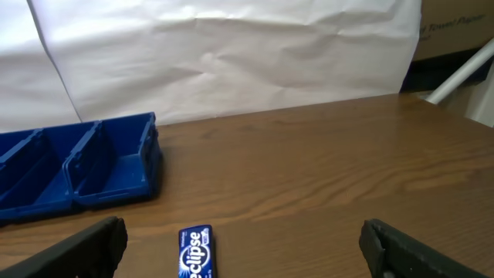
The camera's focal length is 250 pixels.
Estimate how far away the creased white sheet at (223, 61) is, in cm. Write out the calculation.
Actual size ~ 80.2 cm
Endpoints: (55, 61), (409, 61)
Size in the image = 409 - 55 = 354 px
Distance from the camera = focal length * actual size / size in the image = 250 * 80.2 / 354 = 56.6 cm
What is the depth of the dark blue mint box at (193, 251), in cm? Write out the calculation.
Actual size ~ 3.6 cm
Endpoints: (179, 251), (213, 251)
Size in the image = 213 - 179 = 34 px
Distance from the camera = focal length * actual size / size in the image = 250 * 3.6 / 34 = 26.5 cm
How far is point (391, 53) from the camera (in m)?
0.615
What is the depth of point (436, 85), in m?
0.795
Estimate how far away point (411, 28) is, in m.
0.589
